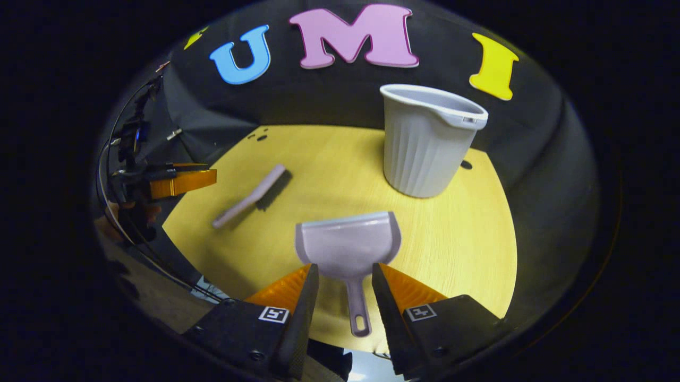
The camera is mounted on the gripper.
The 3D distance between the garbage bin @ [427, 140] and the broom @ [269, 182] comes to 33.3 cm.
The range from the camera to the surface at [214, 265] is 27.7 cm.
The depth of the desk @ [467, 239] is 25.6 cm.
